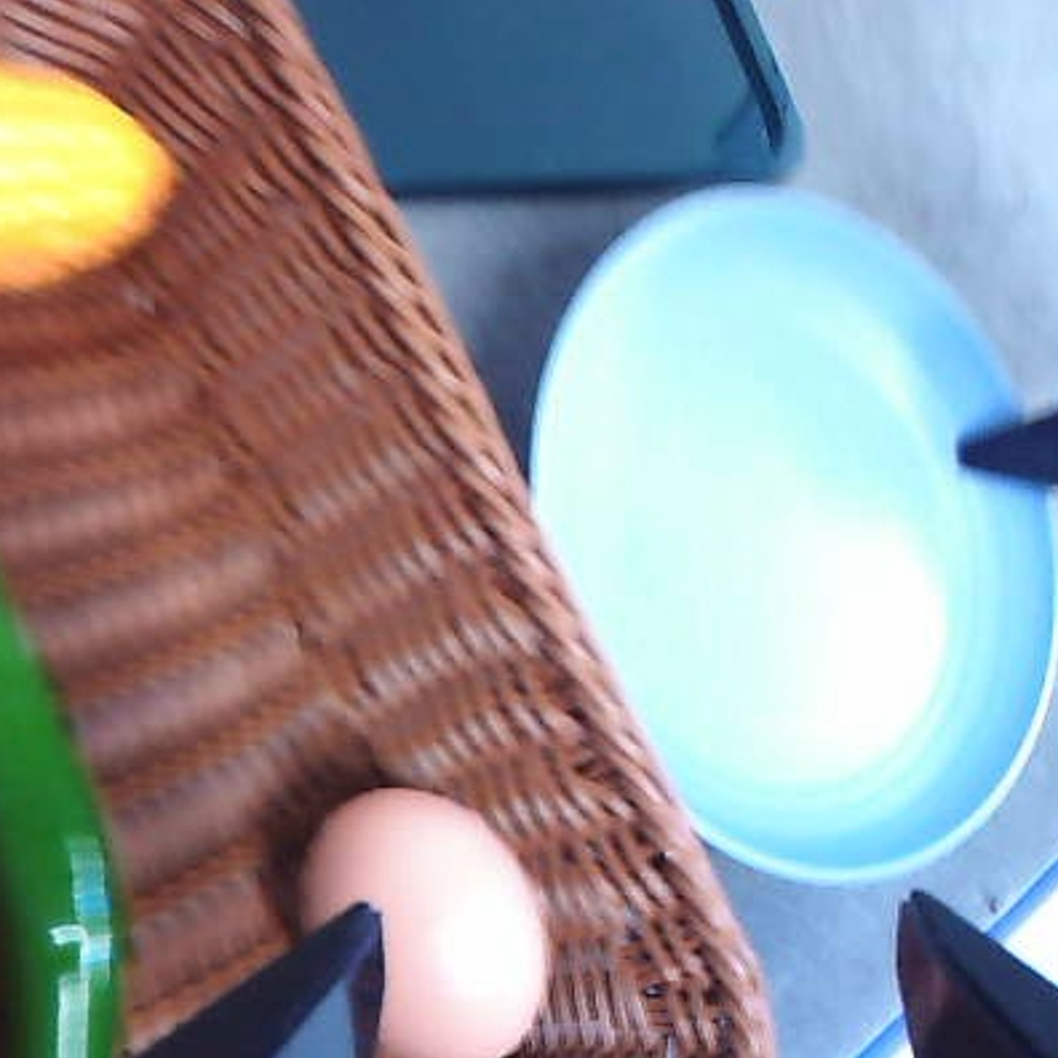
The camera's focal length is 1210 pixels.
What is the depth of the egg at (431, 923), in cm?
24.0
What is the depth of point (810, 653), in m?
0.396
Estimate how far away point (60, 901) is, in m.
0.206
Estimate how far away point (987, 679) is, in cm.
42.5
